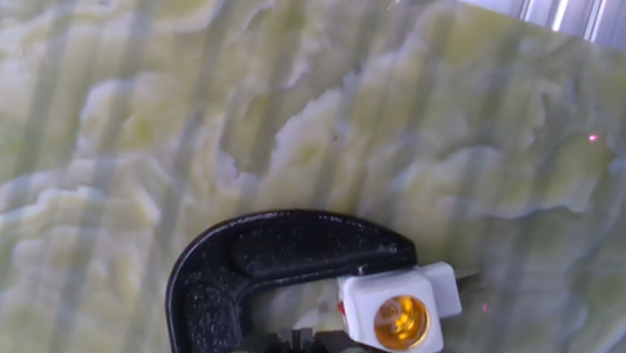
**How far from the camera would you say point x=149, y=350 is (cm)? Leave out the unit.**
33.7

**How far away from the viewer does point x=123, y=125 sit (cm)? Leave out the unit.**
32.6

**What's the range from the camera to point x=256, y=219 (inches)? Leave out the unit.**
12.6

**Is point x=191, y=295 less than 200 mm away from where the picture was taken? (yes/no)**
No

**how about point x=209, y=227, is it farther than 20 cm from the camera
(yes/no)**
Yes

